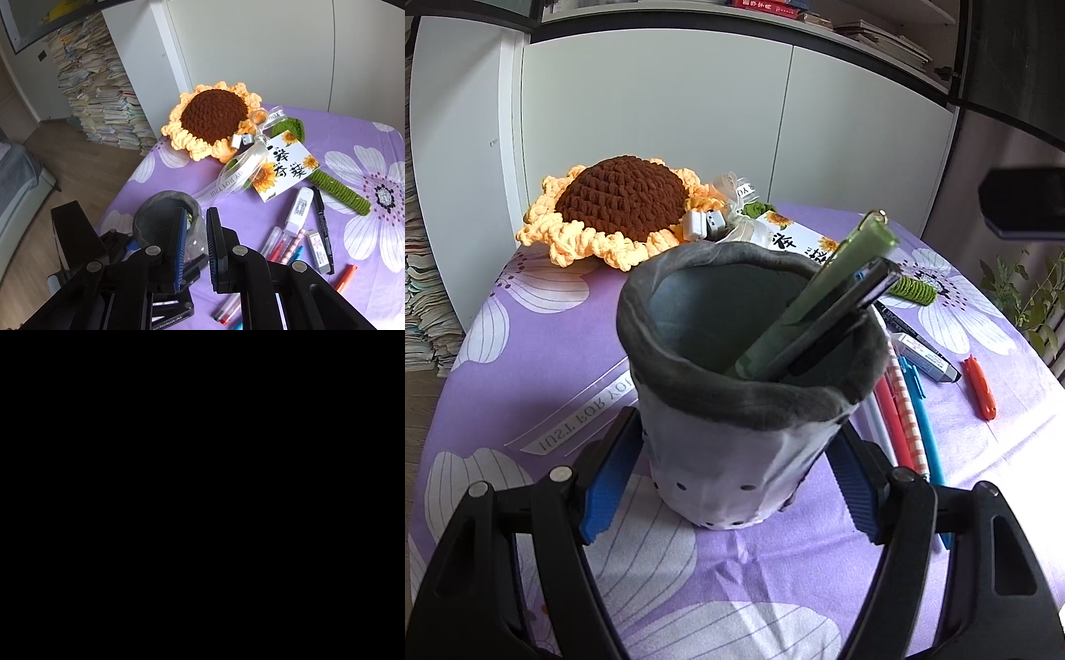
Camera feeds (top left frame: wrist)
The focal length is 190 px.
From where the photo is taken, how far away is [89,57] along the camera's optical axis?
0.815 metres

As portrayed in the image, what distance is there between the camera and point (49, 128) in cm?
226.8

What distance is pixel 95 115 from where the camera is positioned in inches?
48.17

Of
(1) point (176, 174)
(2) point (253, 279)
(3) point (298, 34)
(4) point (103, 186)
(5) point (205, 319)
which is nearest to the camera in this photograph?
(2) point (253, 279)

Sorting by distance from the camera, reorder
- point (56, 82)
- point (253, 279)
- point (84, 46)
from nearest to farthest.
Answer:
point (253, 279), point (84, 46), point (56, 82)

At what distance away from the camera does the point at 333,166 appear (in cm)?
28.7

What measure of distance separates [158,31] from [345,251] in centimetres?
72.5

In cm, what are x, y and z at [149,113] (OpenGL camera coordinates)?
(-24.0, 23.5, -84.2)

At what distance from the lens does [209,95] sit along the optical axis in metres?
0.352

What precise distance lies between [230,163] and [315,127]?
22.1 centimetres

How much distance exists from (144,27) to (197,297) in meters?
0.727

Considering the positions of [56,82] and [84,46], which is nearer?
[84,46]

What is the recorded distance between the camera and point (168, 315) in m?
0.129

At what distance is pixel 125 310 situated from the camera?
0.142 feet

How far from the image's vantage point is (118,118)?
1.108 meters

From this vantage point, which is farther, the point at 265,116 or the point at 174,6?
the point at 174,6

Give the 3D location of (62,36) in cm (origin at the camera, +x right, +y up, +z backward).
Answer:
(-87.2, 80.2, -78.1)

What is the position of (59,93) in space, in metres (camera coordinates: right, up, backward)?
(-1.740, 0.870, -1.790)

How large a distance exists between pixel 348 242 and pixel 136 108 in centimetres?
106.4

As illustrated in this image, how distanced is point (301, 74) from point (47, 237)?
1.607 m

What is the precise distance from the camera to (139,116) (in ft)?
3.377

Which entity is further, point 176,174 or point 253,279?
point 176,174

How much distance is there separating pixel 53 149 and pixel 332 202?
2.391 meters
